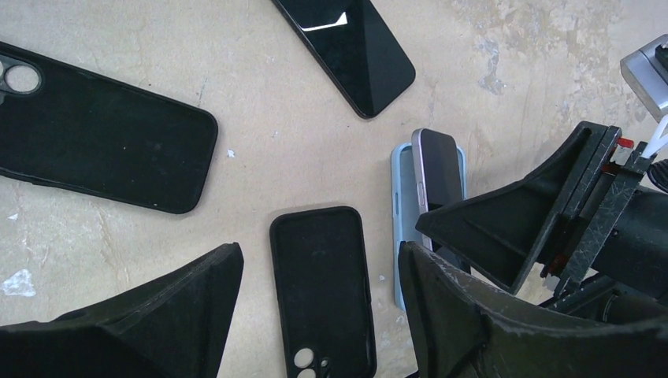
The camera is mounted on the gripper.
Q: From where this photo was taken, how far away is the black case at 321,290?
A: Approximately 274 mm.
